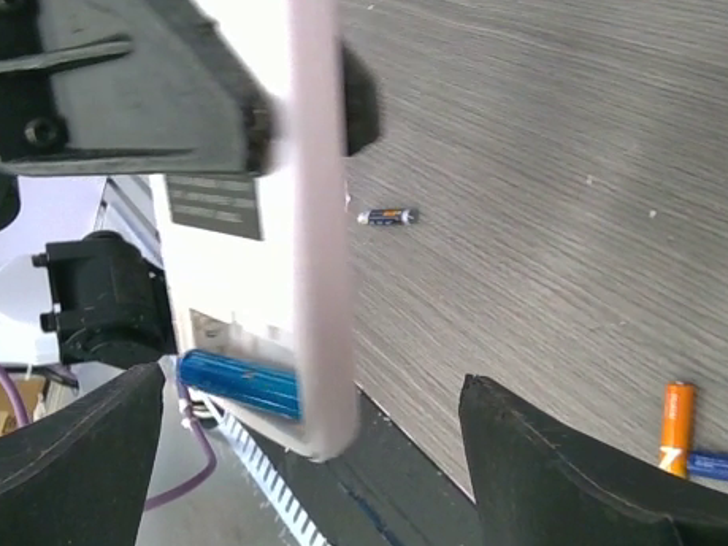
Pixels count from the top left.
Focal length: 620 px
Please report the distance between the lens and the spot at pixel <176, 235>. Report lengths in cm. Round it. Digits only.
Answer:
14
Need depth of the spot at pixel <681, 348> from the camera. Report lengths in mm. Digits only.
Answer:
268
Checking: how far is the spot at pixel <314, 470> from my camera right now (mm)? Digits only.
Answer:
421
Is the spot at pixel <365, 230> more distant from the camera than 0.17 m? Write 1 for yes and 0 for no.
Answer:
1
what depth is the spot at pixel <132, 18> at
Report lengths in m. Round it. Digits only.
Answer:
0.11
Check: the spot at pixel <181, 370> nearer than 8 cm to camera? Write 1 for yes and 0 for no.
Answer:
0
